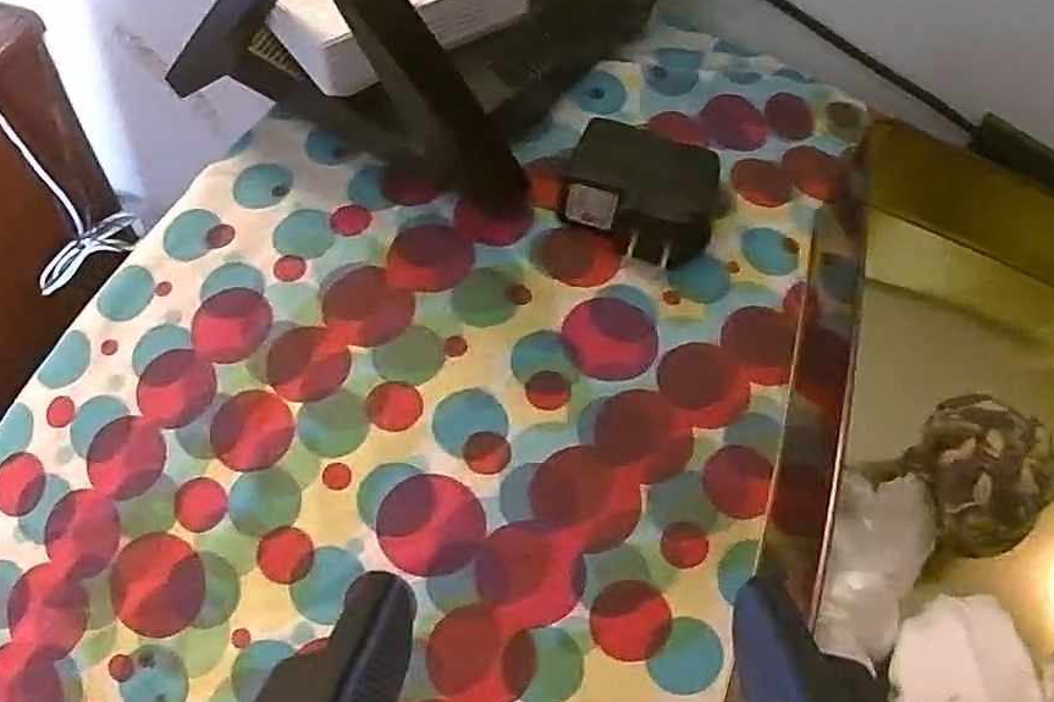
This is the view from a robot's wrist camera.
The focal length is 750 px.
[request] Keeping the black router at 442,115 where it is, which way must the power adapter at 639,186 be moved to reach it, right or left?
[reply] left
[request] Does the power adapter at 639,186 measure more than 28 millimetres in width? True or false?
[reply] true
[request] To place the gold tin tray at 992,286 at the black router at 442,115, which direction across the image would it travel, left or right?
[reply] left
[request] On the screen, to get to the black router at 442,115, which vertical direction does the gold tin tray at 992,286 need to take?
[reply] up
